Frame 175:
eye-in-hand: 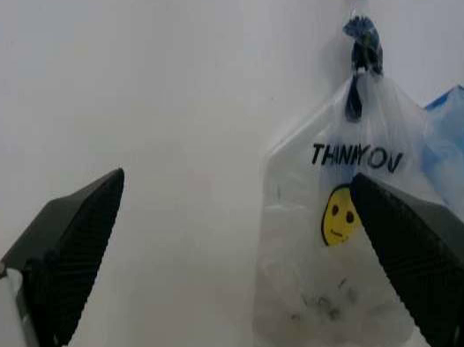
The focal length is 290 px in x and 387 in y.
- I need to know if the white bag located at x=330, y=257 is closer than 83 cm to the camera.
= yes
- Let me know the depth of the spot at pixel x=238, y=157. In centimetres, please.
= 43.3
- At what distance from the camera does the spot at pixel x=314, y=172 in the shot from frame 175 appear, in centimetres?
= 45.4
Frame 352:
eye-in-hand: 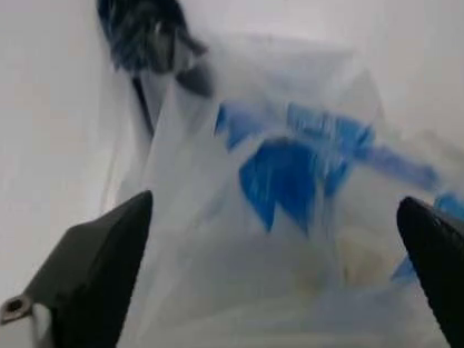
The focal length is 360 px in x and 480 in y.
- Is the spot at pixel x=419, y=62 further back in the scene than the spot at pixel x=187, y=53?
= yes
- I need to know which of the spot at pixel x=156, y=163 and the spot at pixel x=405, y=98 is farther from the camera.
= spot at pixel x=405, y=98
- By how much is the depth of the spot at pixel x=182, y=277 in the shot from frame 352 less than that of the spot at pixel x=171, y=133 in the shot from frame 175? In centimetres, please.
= 16.7
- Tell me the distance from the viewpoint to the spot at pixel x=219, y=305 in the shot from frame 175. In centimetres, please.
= 45.3
